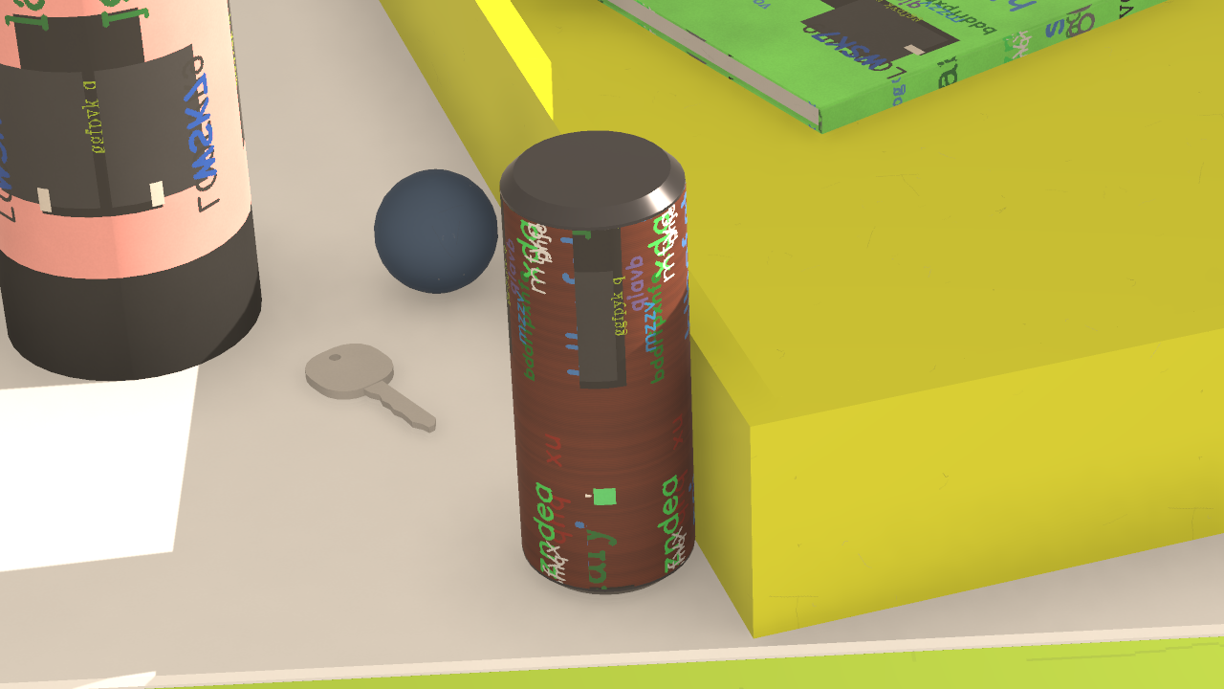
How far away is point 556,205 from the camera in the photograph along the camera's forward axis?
0.902 m

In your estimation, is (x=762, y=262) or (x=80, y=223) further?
(x=762, y=262)

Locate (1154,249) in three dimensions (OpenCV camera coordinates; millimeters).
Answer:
(189, -33, 1124)

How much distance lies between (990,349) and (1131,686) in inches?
17.38

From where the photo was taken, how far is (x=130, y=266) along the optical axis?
3.474 ft

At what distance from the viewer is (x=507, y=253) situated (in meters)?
0.923

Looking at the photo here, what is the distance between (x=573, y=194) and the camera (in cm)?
90.6

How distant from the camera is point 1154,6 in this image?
4.206 feet

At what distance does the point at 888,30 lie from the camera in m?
1.249

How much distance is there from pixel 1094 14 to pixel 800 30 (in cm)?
11.6

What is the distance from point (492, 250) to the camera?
1111 millimetres

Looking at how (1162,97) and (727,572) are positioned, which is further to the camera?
(1162,97)

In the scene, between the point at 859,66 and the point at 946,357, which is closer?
the point at 946,357

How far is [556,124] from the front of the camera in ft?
3.495

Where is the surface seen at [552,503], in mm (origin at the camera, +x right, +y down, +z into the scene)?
(-18, 47, 955)

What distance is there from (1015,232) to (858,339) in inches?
3.54

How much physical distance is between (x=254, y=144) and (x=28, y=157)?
18.6 cm
